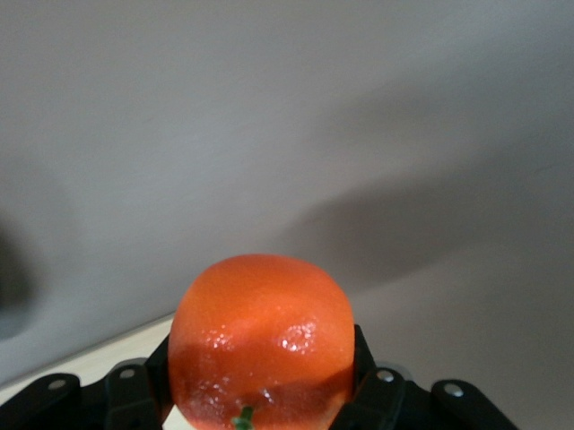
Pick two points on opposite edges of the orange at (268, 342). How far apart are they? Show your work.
Real span ~ 6.7 cm
Endpoints: (169, 342), (353, 342)
Span in the image = 353 - 169 = 184 px
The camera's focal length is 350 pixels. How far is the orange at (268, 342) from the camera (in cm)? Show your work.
Depth = focal length * real span / span in the image = 350 * 6.7 / 184 = 12.7 cm
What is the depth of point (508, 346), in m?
0.274
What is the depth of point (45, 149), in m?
0.276
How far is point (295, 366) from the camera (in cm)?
11.6
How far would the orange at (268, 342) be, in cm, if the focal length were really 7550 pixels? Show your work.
Depth = focal length * real span / span in the image = 7550 * 6.7 / 184 = 274.9 cm
